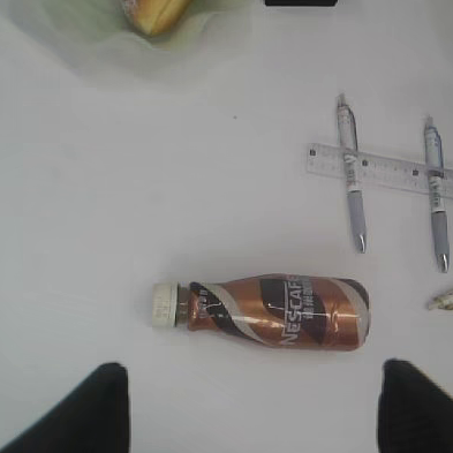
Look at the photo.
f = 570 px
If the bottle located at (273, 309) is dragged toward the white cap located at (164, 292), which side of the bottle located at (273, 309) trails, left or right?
Right
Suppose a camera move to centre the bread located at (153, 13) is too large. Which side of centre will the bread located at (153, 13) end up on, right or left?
Right
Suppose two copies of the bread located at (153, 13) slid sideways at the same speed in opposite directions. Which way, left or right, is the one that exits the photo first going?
Left
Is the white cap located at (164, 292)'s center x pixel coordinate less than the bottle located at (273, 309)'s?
Yes
